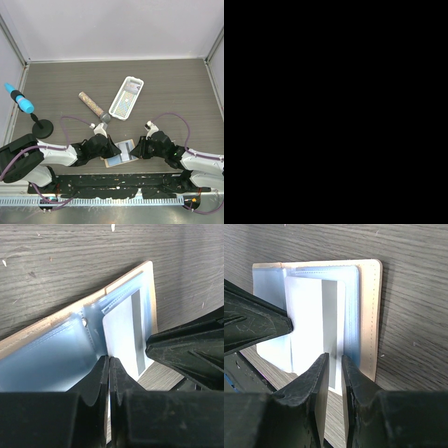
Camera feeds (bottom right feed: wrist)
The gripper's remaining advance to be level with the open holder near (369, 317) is 1.2 centimeters.
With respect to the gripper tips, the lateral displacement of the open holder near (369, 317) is 2.4 centimeters right.
